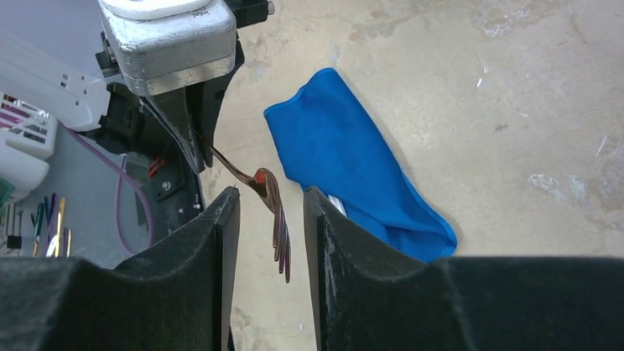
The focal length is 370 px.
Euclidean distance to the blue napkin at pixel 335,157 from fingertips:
260 millimetres
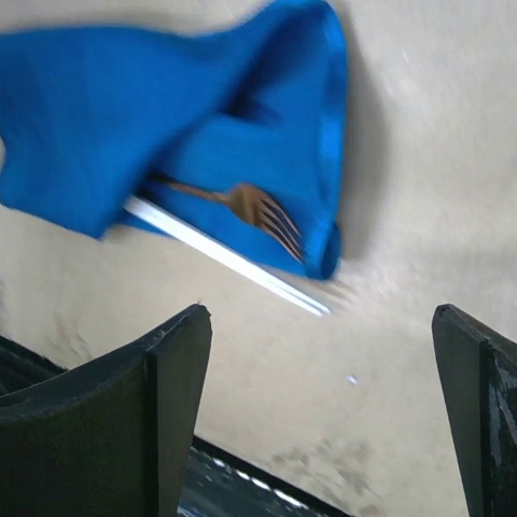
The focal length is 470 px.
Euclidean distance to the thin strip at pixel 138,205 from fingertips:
170 millimetres
